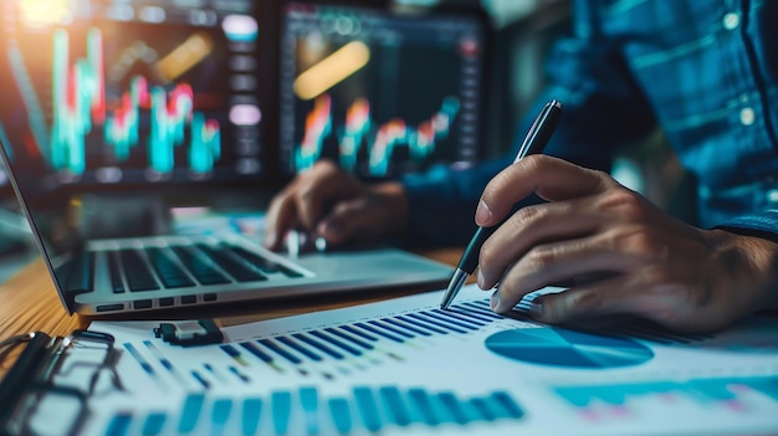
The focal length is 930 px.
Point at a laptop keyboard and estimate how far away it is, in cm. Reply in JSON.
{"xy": [190, 266], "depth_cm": 58.9}
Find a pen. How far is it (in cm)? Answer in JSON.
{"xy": [482, 234], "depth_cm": 48.3}
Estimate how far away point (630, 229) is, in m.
0.441
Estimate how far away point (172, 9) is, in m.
0.821
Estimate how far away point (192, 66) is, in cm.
83.8
